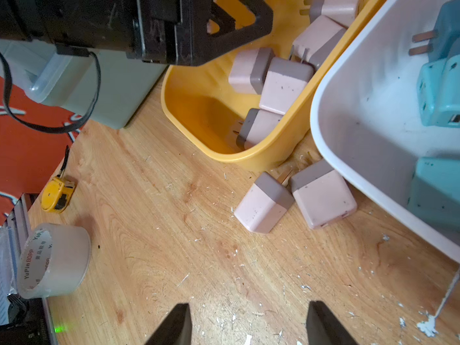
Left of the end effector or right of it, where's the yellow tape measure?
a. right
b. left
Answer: b
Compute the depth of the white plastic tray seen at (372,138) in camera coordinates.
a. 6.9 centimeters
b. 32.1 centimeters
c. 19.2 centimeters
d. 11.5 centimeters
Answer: c
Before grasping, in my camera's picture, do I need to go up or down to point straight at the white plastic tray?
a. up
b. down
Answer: a
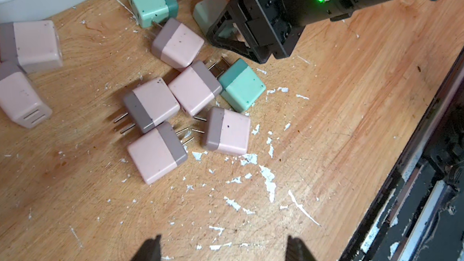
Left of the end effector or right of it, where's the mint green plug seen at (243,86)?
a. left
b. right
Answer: b
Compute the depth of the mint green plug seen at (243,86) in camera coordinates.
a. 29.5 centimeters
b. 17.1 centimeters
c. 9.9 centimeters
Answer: a
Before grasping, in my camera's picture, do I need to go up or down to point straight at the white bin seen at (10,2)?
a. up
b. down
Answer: a
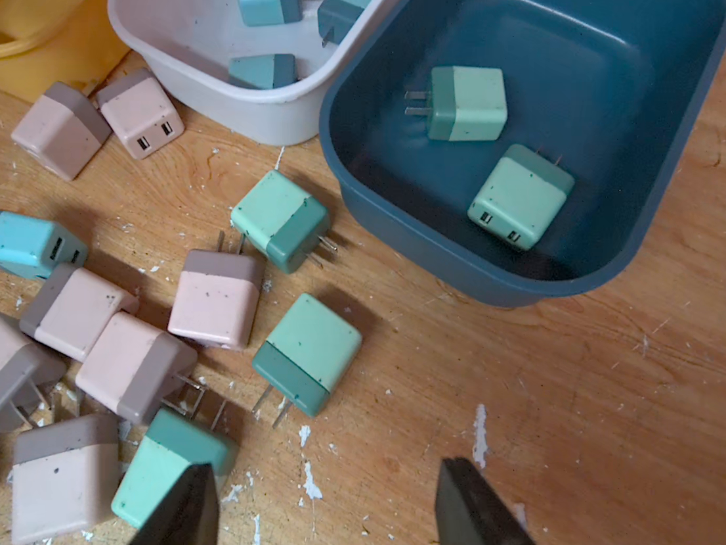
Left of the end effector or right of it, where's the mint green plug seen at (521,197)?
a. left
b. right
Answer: b
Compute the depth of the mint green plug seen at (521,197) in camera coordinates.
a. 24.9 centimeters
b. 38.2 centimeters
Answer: a
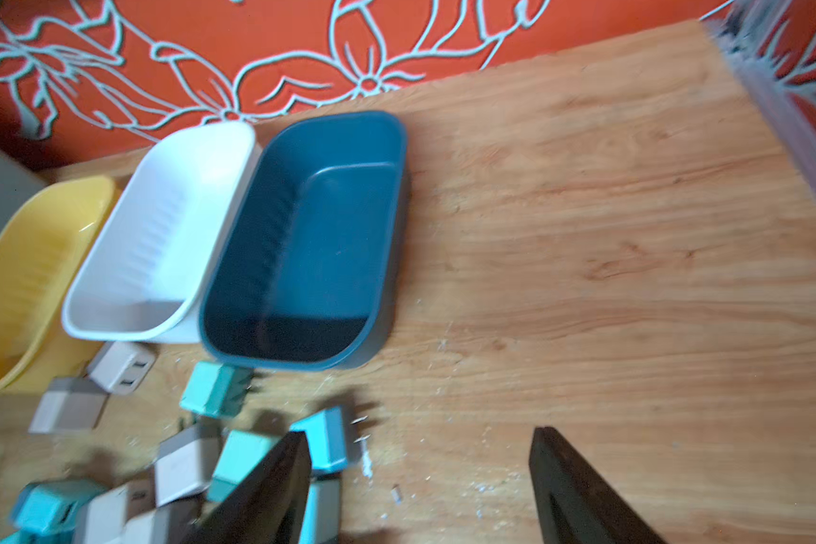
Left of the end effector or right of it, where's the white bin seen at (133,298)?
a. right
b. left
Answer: b
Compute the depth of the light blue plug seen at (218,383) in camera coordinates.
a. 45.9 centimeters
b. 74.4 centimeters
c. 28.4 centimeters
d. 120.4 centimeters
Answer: c
